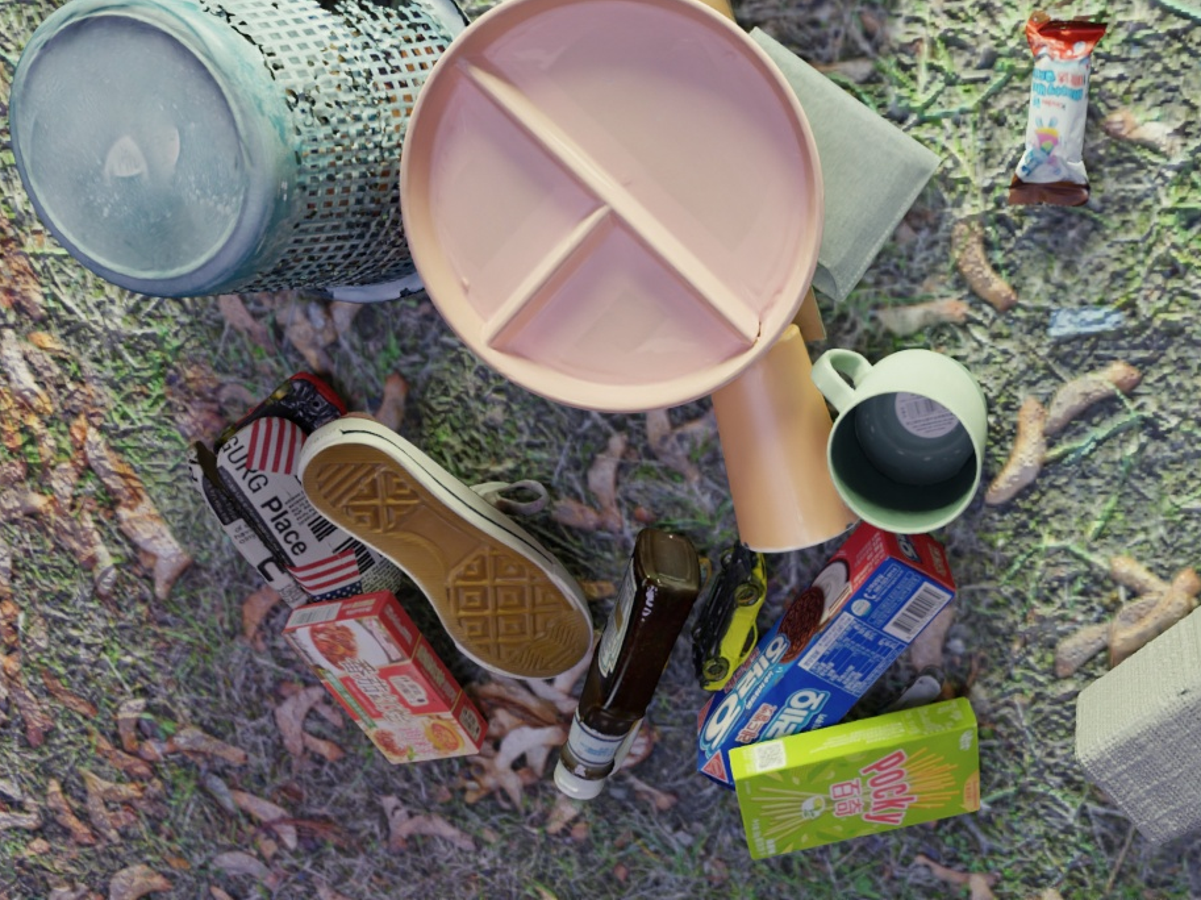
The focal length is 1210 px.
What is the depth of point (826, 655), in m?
0.742
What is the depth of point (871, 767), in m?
0.761
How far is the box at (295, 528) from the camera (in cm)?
82.4
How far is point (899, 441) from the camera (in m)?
0.651
